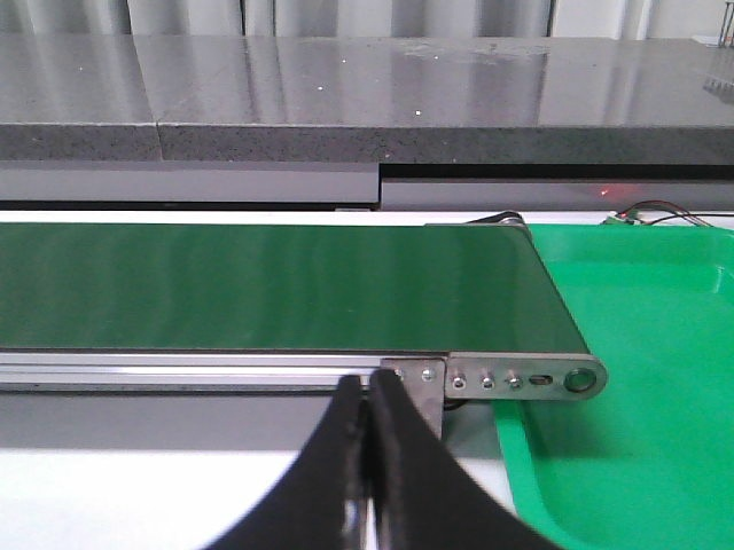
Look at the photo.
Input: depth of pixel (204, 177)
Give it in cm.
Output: 60 centimetres
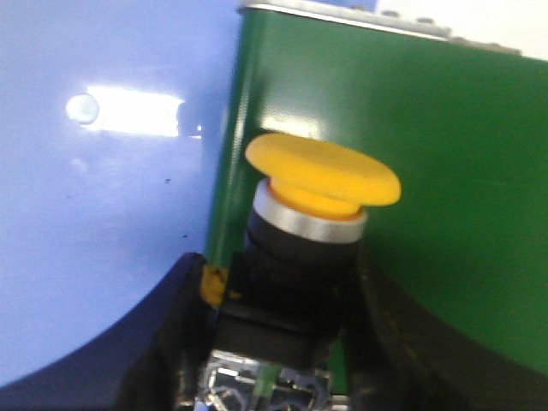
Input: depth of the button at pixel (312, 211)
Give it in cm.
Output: 11 centimetres
